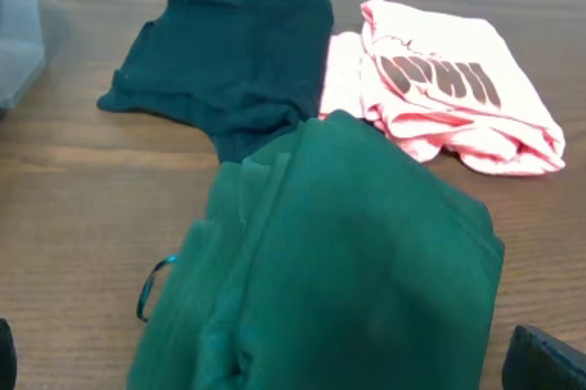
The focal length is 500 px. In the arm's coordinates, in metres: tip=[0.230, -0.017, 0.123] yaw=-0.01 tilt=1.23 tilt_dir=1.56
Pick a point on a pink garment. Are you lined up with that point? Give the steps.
Pink garment: pixel (424, 77)
Going straight down, the gripper lands: below the image
Error right in the image ≈ 0.107 m
Error up in the image ≈ 0.236 m
Image right, in the arm's axes = (cos(yaw), sin(yaw)) = (cos(-0.01), sin(-0.01)) = (1.000, -0.010)
Image up, in the arm's axes = (-sin(yaw), cos(yaw)) = (0.010, 1.000)
Move = error right × image right + error up × image up = 0.107 × (1.000, -0.010) + 0.236 × (0.010, 1.000) = (0.109, 0.235) m
Goal = tip + move = (0.230, -0.017) + (0.109, 0.235) = (0.339, 0.218) m
Distance to move = √(0.109² + 0.235²) = 0.259 m
Lined up (within 0.02 m)? 0.259 ≥ 0.02, so no
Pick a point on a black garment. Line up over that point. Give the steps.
Black garment: pixel (221, 71)
Going straight down, the gripper lands: below the image
Error right in the image ≈ -0.029 m
Error up in the image ≈ 0.275 m
Image right, in the arm's axes = (cos(yaw), sin(yaw)) = (cos(-0.01), sin(-0.01)) = (1.000, -0.010)
Image up, in the arm's axes = (-sin(yaw), cos(yaw)) = (0.010, 1.000)
Move = error right × image right + error up × image up = -0.029 × (1.000, -0.010) + 0.275 × (0.010, 1.000) = (-0.026, 0.275) m
Goal = tip + move = (0.230, -0.017) + (-0.026, 0.275) = (0.204, 0.258) m
Distance to move = √((-0.026)² + 0.275²) = 0.276 m
Lined up already (within 0.02 m)? 0.276 ≥ 0.02, so no
